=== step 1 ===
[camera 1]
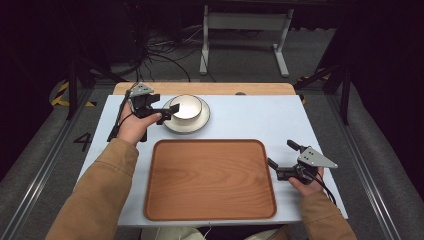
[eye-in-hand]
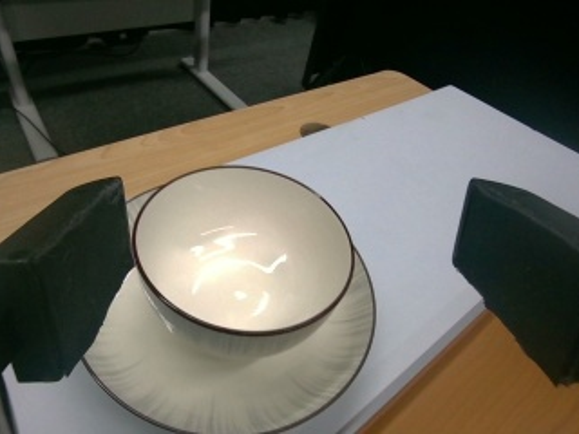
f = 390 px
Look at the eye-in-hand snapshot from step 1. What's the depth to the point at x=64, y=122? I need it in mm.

1410

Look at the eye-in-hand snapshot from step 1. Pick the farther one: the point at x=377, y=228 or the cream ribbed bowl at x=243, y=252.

point at x=377, y=228

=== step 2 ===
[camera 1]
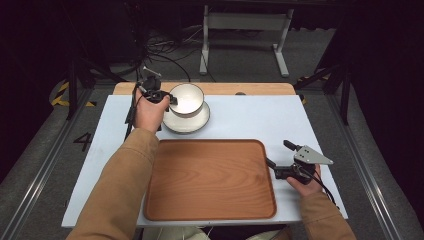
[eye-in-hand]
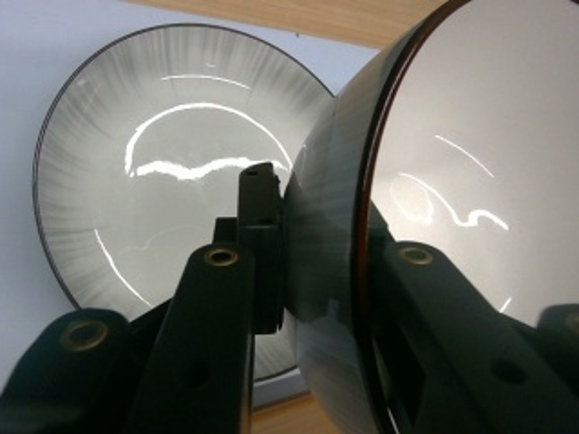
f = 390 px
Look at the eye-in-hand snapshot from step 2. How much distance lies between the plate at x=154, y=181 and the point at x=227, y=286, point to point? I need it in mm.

147

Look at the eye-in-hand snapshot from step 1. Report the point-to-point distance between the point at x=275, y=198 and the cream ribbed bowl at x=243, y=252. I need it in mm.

44

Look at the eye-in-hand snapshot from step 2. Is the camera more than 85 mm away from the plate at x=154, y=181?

yes

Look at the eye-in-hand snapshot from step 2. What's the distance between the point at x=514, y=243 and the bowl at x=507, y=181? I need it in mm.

25

